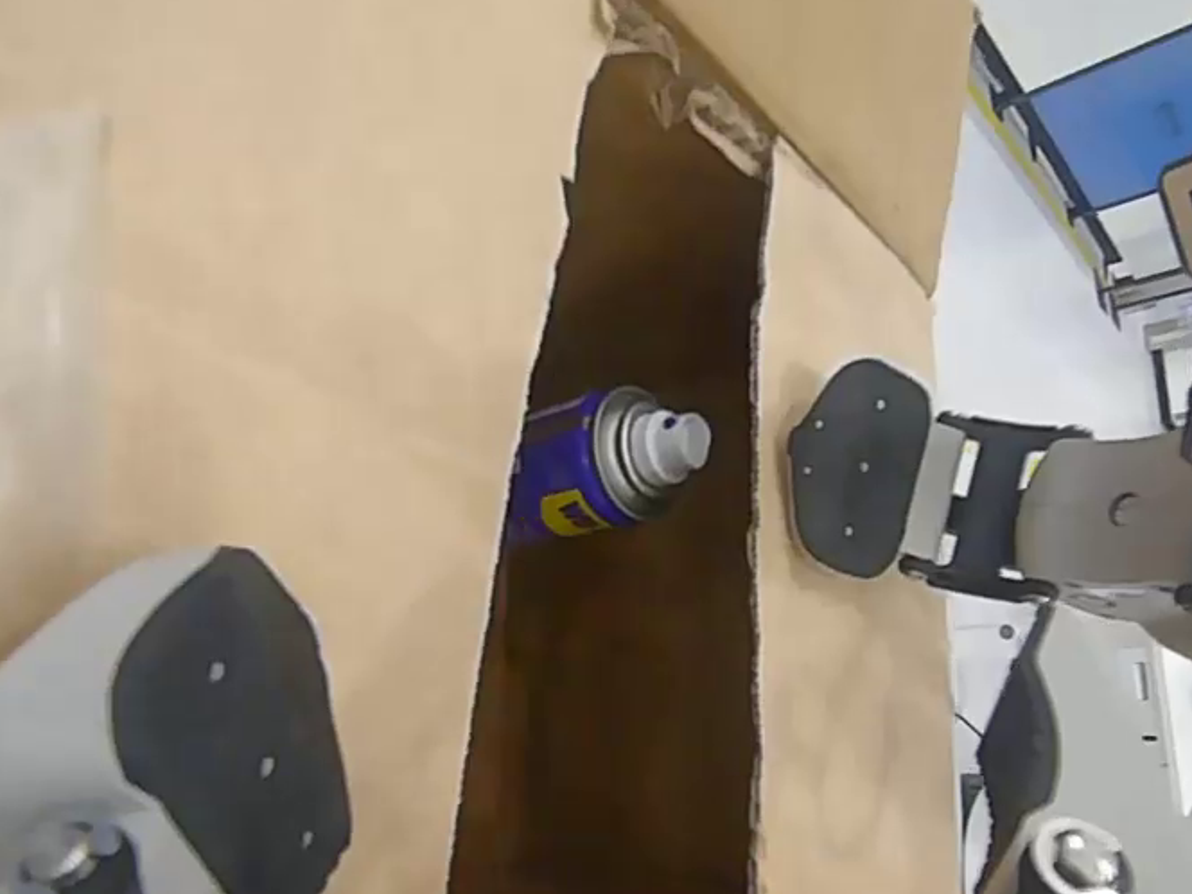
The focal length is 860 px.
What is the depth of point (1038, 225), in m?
3.923
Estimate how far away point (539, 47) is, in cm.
17.7
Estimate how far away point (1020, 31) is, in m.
3.125
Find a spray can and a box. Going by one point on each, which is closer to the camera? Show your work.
Spray can: pixel (602, 458), depth ~ 26.2 cm
Box: pixel (514, 18), depth ~ 17.1 cm
Compare the depths: 17.1 < 26.2
Answer: box
